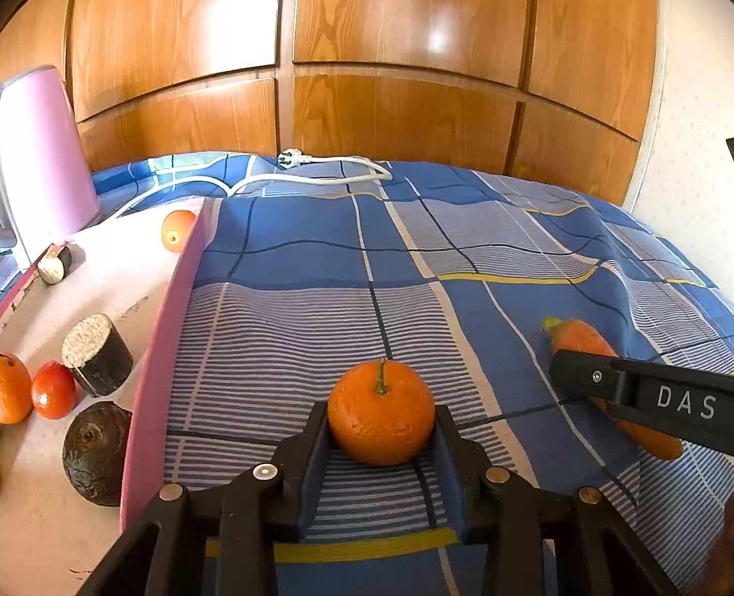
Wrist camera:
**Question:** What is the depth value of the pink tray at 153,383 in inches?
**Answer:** 4.0

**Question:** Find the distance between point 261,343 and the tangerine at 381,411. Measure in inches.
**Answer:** 3.4

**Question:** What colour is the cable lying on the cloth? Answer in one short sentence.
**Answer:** The cable is white.

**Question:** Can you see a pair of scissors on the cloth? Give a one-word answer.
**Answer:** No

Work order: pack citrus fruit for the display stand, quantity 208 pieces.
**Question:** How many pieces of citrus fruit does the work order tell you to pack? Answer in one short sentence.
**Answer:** The work order calls for 208 pieces.

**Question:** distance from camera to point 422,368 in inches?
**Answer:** 5.8

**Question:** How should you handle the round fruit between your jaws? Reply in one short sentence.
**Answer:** I should grip it gently so that its skin isn't bruised or split.

